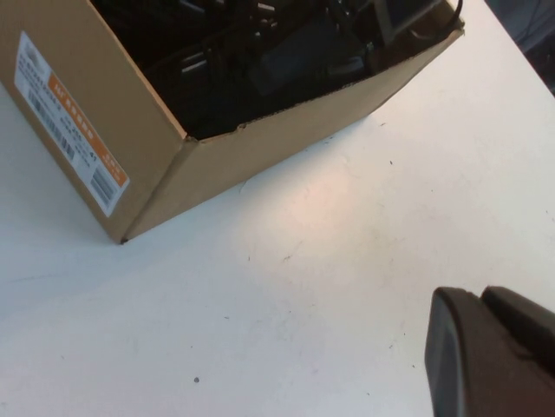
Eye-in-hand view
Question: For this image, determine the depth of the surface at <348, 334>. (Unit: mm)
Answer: 396

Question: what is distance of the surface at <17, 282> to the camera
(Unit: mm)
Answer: 303

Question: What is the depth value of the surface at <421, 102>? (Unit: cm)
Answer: 58.2

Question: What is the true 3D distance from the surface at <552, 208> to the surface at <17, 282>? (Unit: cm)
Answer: 56.6

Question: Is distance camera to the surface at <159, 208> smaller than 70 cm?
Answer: yep

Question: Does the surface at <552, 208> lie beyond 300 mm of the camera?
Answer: yep

